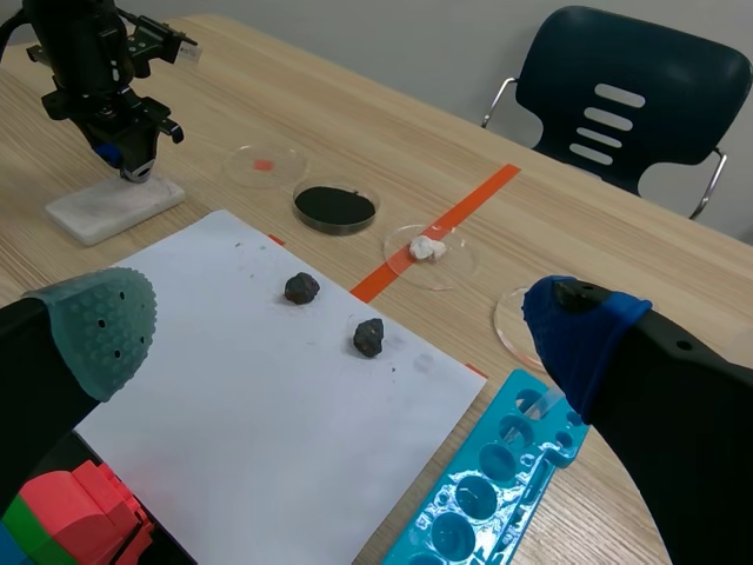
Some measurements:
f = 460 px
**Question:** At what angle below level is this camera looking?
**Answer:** 45 deg

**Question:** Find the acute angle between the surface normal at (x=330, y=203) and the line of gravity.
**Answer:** 3 deg

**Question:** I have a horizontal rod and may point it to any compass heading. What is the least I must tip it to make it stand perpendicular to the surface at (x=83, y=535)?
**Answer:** 21 deg

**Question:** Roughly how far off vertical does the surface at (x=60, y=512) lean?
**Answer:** 76 deg

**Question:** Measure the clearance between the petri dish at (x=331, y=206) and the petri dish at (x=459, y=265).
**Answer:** 2.6 cm

